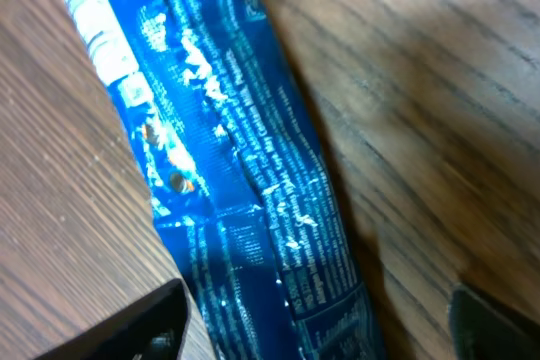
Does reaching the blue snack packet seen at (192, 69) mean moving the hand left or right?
Left for the blue snack packet seen at (192, 69).

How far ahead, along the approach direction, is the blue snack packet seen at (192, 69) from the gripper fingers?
Still 1.1 centimetres.

